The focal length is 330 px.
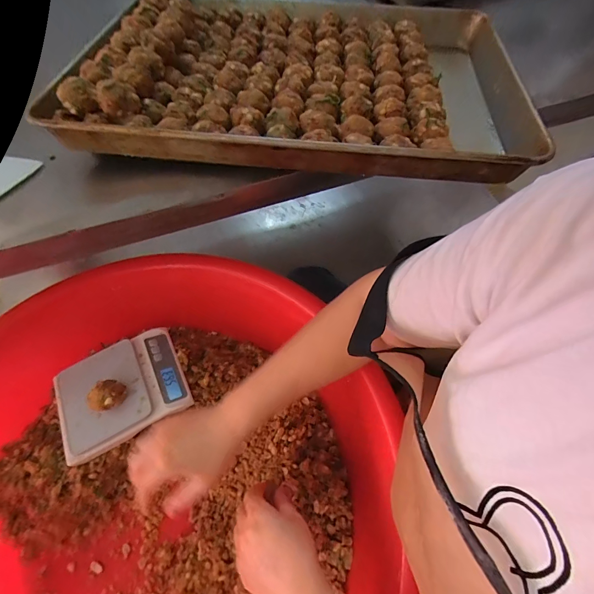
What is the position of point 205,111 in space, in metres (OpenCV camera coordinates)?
(-0.116, -0.233, 0.406)

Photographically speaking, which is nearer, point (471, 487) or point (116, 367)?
point (471, 487)

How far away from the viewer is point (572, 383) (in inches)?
6.74

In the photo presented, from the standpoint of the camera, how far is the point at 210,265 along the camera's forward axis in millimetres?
510

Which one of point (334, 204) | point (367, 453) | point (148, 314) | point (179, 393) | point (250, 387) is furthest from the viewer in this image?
point (334, 204)

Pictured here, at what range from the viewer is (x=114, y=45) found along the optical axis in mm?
442

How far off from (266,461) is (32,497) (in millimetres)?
342

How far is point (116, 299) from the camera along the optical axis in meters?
0.532

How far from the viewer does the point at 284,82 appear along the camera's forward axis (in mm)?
452

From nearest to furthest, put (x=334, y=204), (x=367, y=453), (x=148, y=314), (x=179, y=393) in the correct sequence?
(x=367, y=453) → (x=179, y=393) → (x=148, y=314) → (x=334, y=204)

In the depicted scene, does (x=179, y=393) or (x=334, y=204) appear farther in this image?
(x=334, y=204)

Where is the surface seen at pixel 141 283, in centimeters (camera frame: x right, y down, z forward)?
(-25.1, -2.2, 52.5)

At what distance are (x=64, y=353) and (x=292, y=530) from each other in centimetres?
44.8

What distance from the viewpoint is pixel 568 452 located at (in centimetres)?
16.9

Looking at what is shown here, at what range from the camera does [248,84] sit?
1.489 ft

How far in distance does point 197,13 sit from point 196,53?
11.3cm

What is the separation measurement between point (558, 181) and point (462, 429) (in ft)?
0.539

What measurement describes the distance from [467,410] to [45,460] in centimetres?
56.4

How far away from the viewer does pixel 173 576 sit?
477mm

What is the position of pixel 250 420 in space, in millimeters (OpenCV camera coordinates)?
(-54, 140, 378)

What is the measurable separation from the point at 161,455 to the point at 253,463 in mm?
179

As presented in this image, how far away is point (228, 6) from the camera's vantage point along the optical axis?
574mm

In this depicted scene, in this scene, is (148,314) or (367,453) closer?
(367,453)
